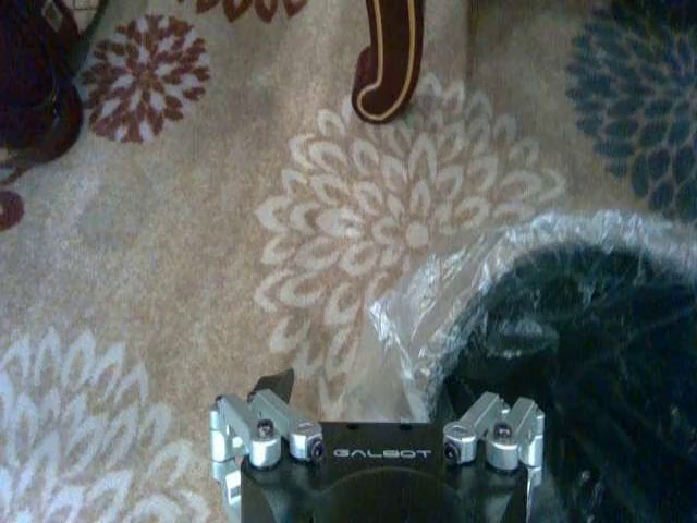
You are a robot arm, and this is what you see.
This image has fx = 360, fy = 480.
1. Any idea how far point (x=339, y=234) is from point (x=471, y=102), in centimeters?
about 27.3 cm
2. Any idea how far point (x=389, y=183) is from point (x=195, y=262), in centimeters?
about 29.3 cm
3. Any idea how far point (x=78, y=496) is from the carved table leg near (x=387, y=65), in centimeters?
about 59.5 cm
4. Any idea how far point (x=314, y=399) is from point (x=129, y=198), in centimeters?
about 36.6 cm
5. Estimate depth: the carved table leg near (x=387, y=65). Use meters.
about 0.552 m
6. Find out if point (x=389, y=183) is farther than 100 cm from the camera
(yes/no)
no
